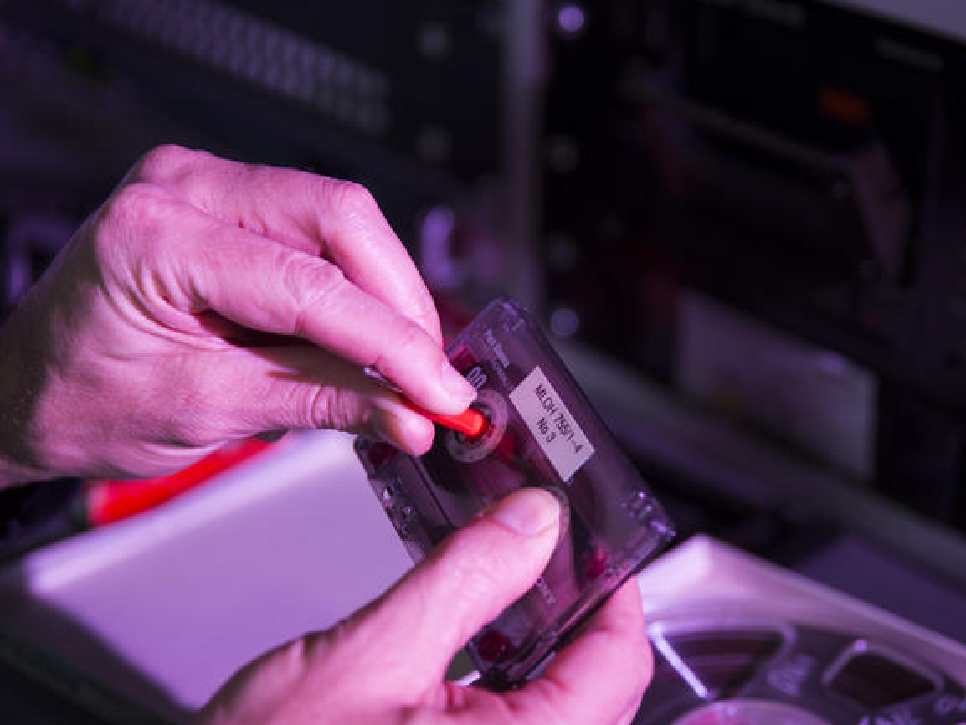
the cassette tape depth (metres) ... 0.693
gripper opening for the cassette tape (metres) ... 0.112
